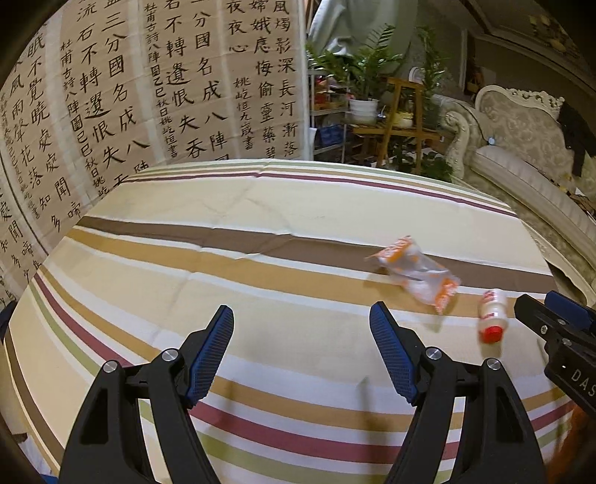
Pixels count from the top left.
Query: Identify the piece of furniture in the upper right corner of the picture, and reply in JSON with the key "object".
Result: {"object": "sofa"}
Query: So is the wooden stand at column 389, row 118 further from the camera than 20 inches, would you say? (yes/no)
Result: Yes
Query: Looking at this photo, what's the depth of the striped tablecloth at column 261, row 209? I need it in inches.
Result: 9.9 inches
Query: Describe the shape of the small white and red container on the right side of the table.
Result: It is roughly cylindrical.
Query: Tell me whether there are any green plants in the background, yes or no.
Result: Yes, there are green plants.
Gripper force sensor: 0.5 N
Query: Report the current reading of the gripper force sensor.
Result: The gripper force sensor reads 0.5 N.
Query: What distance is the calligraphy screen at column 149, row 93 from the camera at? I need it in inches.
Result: 19.0 inches
